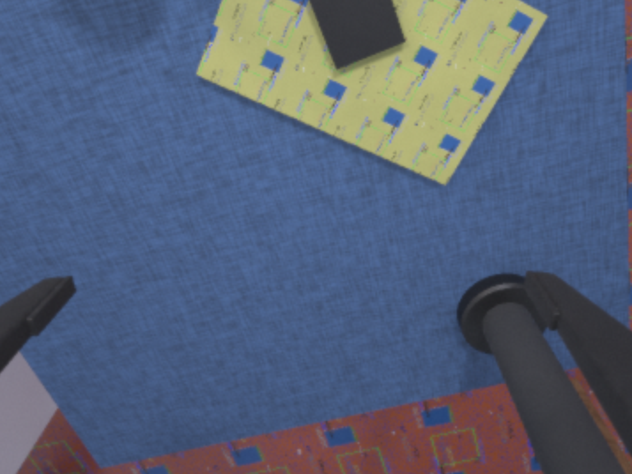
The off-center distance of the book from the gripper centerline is 4.7 cm to the right.
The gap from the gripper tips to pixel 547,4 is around 35.9 cm.
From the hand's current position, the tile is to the right.
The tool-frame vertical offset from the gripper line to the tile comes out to 3.5 cm up.
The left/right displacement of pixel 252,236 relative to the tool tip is 7.6 cm to the left.
